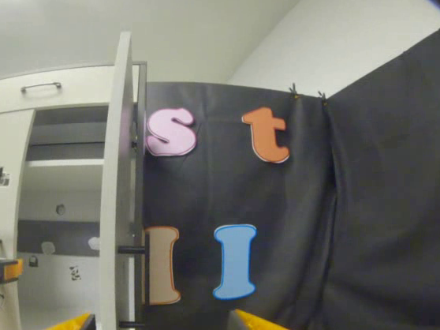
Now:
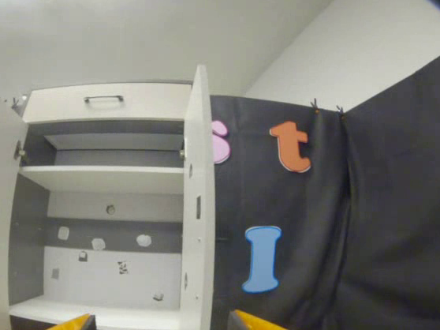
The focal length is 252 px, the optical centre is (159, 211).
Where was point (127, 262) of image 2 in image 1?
[79, 267]
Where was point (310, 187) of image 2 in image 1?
[289, 180]
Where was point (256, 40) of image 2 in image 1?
[234, 30]
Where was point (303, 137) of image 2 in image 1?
[280, 124]
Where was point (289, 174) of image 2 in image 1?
[265, 166]
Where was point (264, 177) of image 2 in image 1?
[236, 169]
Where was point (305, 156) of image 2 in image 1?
[283, 145]
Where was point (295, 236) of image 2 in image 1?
[273, 235]
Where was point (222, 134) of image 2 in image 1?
[187, 123]
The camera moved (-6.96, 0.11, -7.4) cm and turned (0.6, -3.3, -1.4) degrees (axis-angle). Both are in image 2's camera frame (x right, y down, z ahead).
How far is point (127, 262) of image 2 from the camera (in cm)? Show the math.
In image 1: (79, 267)
Lens distortion: too large to triangulate
Estimated depth ~ 60.9 cm
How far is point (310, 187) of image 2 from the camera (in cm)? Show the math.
In image 1: (289, 180)
Lens distortion: too large to triangulate
Estimated depth ~ 64.4 cm
